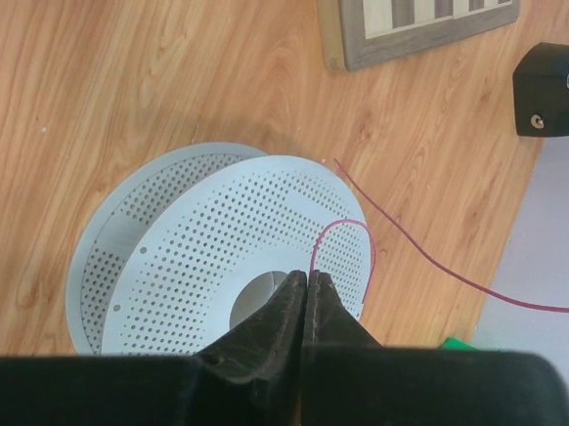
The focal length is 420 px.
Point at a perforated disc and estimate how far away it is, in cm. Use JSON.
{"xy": [155, 185], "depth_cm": 26.1}
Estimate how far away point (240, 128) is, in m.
0.29
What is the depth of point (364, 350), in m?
0.03
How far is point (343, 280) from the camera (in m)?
0.31
